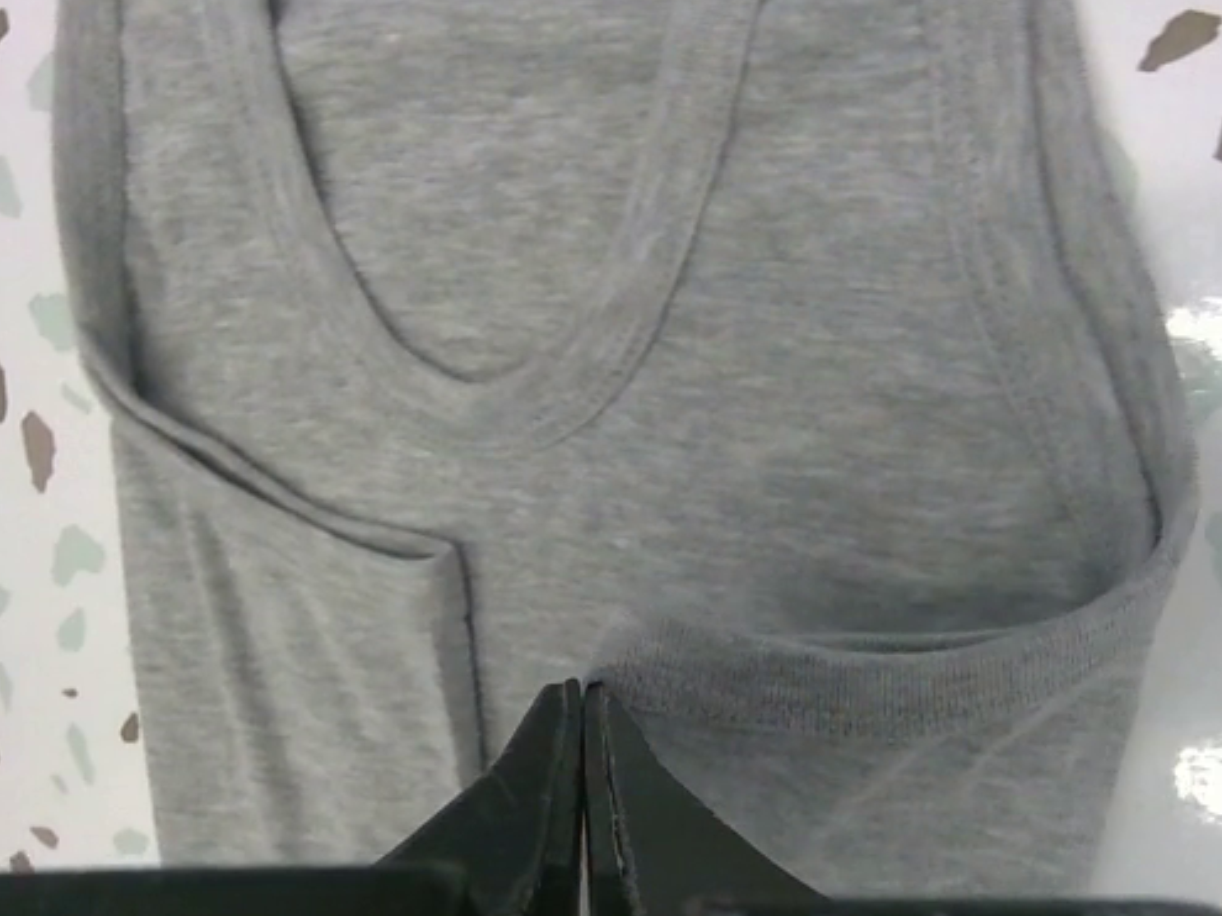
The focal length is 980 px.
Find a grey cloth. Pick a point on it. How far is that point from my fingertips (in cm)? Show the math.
Where the fingertips would meet: at (583, 710), depth ≈ 14.9 cm
Grey cloth: at (685, 349), depth ≈ 18.0 cm
Forward = object depth - fingertip depth = 18.0 - 14.9 = 3.1 cm
Right of the fingertips ≈ 1.9 cm
Down from the fingertips ≈ -6.3 cm
Straight-line distance = sqrt(forward^2 + right^2 + down^2) = sqrt(3.1^2 + 1.9^2 + (-6.3)^2) = 7.3 cm
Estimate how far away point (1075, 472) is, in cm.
15.9
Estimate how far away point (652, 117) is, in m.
0.174
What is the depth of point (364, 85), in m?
0.195
